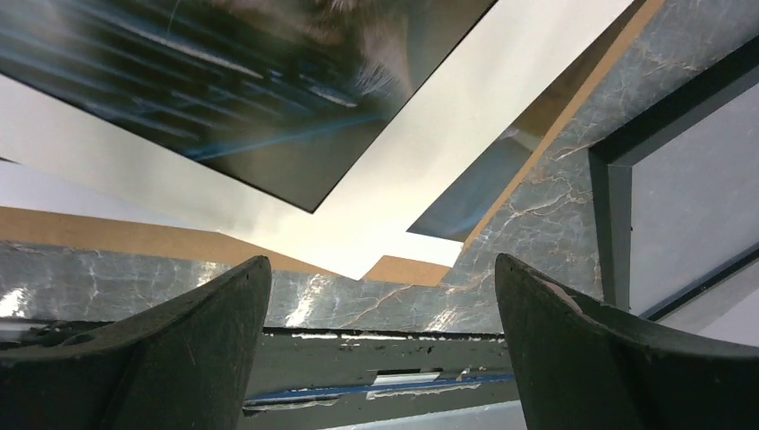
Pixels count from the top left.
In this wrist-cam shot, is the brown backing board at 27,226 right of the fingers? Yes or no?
no
